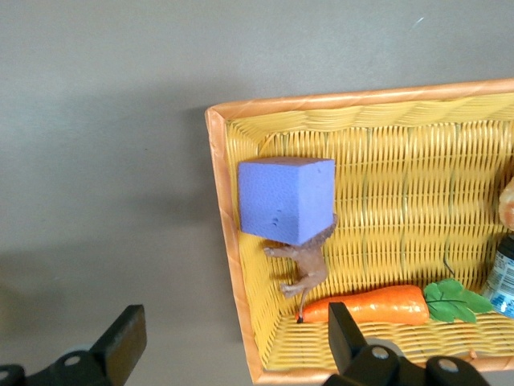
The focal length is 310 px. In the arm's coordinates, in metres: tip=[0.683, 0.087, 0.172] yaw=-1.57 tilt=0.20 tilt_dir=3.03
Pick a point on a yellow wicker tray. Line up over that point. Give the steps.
Yellow wicker tray: pixel (423, 154)
Spot straight below the gripper: (247, 225)
Offset right in the picture ≈ 0.176 m
Offset up in the picture ≈ 0.047 m
Picture right, in the arm's axes = (cos(yaw), sin(yaw)) = (cos(-1.57), sin(-1.57)) = (0.001, -1.000)
Picture up, in the arm's axes = (-sin(yaw), cos(yaw)) = (1.000, 0.001)
Move = offset right × picture right + offset up × picture up = 0.176 × (0.001, -1.000) + 0.047 × (1.000, 0.001) = (0.047, -0.176) m
Target = tip + move = (0.683, 0.087) + (0.047, -0.176) = (0.730, -0.089) m
Distance to move = √(0.047² + (-0.176)²) = 0.182 m
Lined up already (within 0.02 m)? 0.182 ≥ 0.02, so no
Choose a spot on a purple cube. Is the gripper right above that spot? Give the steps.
Purple cube: pixel (286, 192)
Spot straight below the gripper: (247, 225)
Offset right in the picture ≈ 0.031 m
Offset up in the picture ≈ 0.035 m
Picture right, in the arm's axes = (cos(yaw), sin(yaw)) = (cos(-1.57), sin(-1.57)) = (0.001, -1.000)
Picture up, in the arm's axes = (-sin(yaw), cos(yaw)) = (1.000, 0.001)
Move = offset right × picture right + offset up × picture up = 0.031 × (0.001, -1.000) + 0.035 × (1.000, 0.001) = (0.035, -0.031) m
Target = tip + move = (0.683, 0.087) + (0.035, -0.031) = (0.718, 0.056) m
Distance to move = √(0.035² + (-0.031)²) = 0.047 m
Lined up (within 0.02 m)? 0.047 ≥ 0.02, so no
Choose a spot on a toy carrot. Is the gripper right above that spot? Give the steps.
Toy carrot: pixel (445, 301)
Spot straight below the gripper: (247, 225)
Offset right in the picture ≈ 0.207 m
Offset up in the picture ≈ -0.104 m
Picture right, in the arm's axes = (cos(yaw), sin(yaw)) = (cos(-1.57), sin(-1.57)) = (0.001, -1.000)
Picture up, in the arm's axes = (-sin(yaw), cos(yaw)) = (1.000, 0.001)
Move = offset right × picture right + offset up × picture up = 0.207 × (0.001, -1.000) + (-0.104) × (1.000, 0.001) = (-0.104, -0.207) m
Target = tip + move = (0.683, 0.087) + (-0.104, -0.207) = (0.579, -0.120) m
Distance to move = √((-0.104)² + (-0.207)²) = 0.232 m
Lined up (within 0.02 m)? 0.232 ≥ 0.02, so no
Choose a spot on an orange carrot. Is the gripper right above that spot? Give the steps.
Orange carrot: pixel (397, 303)
Spot straight below the gripper: (247, 225)
Offset right in the picture ≈ 0.158 m
Offset up in the picture ≈ -0.110 m
Picture right, in the arm's axes = (cos(yaw), sin(yaw)) = (cos(-1.57), sin(-1.57)) = (0.001, -1.000)
Picture up, in the arm's axes = (-sin(yaw), cos(yaw)) = (1.000, 0.001)
Move = offset right × picture right + offset up × picture up = 0.158 × (0.001, -1.000) + (-0.110) × (1.000, 0.001) = (-0.110, -0.158) m
Target = tip + move = (0.683, 0.087) + (-0.110, -0.158) = (0.573, -0.071) m
Distance to move = √((-0.110)² + (-0.158)²) = 0.193 m
Lined up (within 0.02 m)? 0.193 ≥ 0.02, so no
